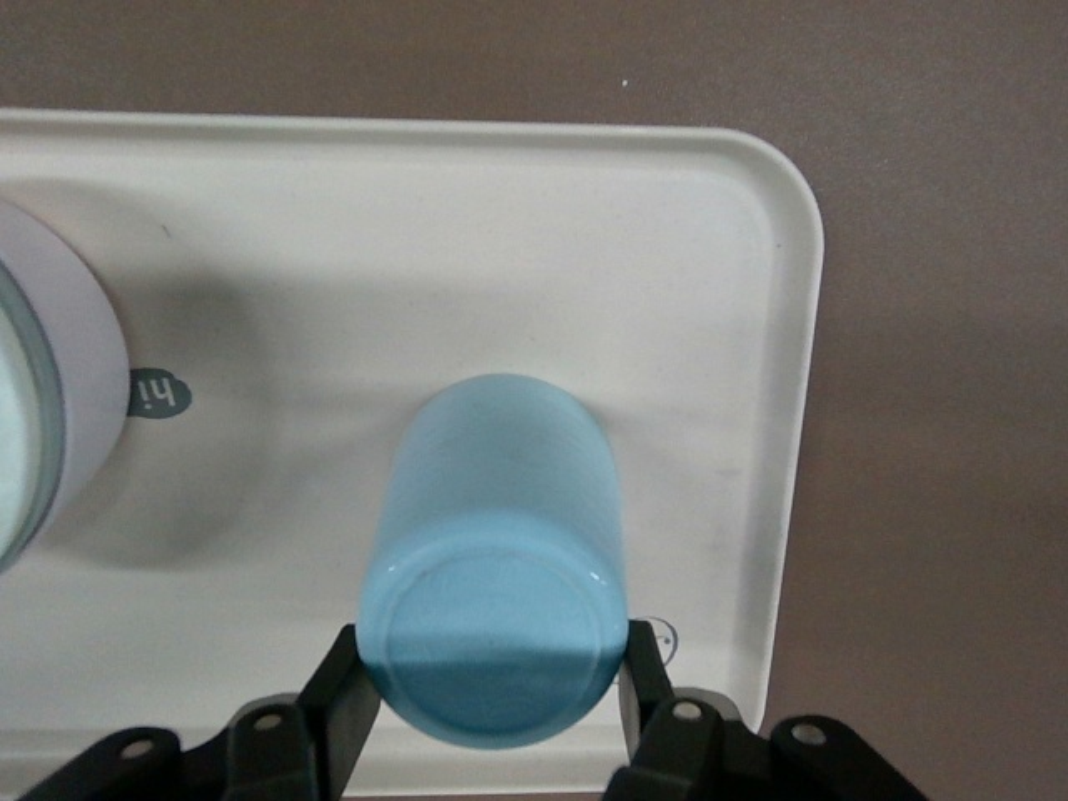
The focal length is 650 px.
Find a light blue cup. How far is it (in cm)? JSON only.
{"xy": [491, 624], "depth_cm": 13.1}
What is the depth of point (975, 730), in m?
0.243
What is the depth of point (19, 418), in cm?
13.8
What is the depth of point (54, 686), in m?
0.221
